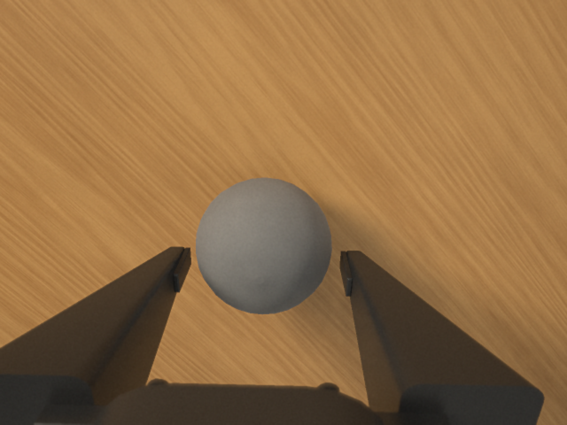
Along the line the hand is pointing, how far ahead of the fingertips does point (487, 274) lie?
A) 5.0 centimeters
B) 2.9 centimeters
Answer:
B) 2.9 centimeters
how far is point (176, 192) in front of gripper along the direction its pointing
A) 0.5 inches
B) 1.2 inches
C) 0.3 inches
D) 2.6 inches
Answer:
B) 1.2 inches
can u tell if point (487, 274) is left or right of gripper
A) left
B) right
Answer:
B) right
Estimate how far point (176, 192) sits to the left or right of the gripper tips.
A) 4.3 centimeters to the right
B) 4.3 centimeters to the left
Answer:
B) 4.3 centimeters to the left
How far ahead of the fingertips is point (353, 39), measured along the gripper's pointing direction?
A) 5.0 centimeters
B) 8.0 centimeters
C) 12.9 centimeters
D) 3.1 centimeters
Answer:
D) 3.1 centimeters
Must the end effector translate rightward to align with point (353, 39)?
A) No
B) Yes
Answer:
B) Yes
